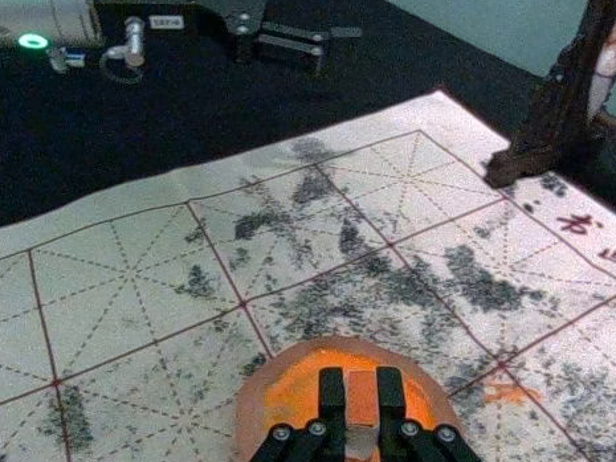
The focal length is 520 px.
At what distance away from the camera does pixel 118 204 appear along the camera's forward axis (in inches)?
14.03

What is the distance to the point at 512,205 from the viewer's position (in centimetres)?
34.9

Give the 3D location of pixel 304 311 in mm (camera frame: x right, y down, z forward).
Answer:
(-2, 44, 289)

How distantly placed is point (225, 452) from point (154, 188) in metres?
0.198

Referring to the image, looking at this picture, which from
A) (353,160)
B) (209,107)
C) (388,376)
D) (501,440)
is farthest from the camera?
(209,107)

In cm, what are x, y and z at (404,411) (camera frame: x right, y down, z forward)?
(2.9, 5.3, 15.3)

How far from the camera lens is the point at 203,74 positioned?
49.6 cm

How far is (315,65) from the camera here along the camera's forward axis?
29.0cm

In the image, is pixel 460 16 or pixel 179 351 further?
pixel 460 16

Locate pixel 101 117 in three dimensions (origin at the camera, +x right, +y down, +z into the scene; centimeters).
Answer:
(-17.1, -9.5, 43.8)

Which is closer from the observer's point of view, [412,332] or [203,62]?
[412,332]

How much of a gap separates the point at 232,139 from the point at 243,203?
79mm

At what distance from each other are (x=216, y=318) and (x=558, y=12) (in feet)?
1.309

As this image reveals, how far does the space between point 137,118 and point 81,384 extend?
0.806 ft

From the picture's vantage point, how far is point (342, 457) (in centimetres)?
14.4

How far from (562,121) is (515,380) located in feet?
0.612

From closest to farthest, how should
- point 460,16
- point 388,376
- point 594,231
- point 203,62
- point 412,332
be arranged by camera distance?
point 388,376 → point 412,332 → point 594,231 → point 203,62 → point 460,16

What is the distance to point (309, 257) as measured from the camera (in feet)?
1.048

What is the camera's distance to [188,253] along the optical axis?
1.058ft

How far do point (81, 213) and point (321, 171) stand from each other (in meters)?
0.166

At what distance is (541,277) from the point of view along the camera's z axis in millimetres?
302

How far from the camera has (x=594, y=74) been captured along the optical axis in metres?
0.301

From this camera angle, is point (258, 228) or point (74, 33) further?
point (258, 228)
